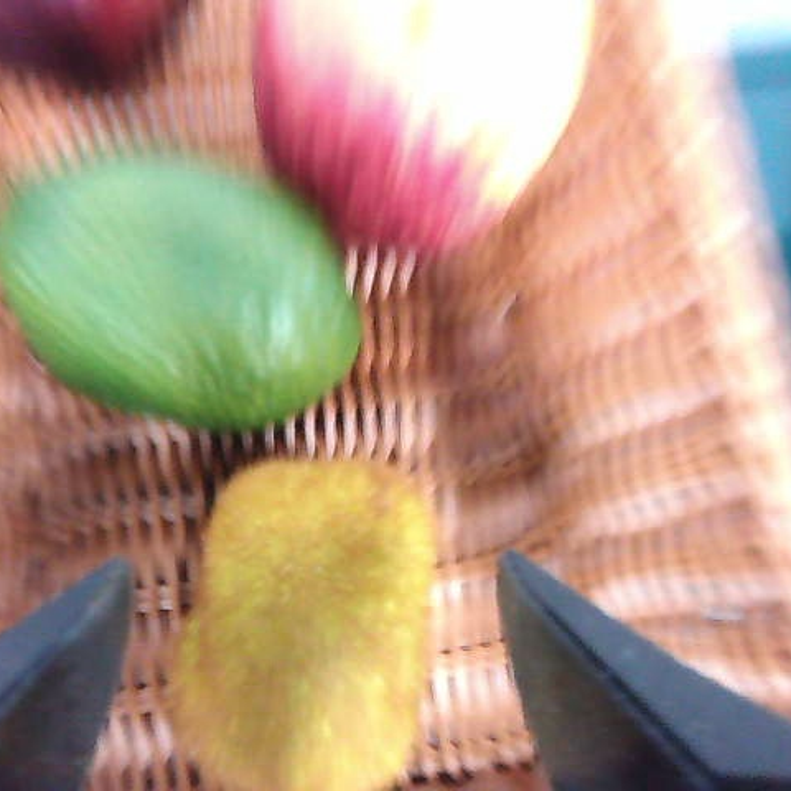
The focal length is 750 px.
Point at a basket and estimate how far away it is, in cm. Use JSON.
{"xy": [635, 463], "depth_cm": 17.2}
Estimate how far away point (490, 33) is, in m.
0.145
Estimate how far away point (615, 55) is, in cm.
17.3
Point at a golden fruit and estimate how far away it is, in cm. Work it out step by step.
Position in the image: (302, 627)
Edges: (186, 618), (430, 630)
Apparent size = √((430 - 186)² + (630 - 618)²) = 244 px
Actual size ≈ 4.9 cm
Distance from the camera = focal length × actual size / apparent size = 750 × 4.9 / 244 = 15.1 cm
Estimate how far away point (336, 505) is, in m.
0.145
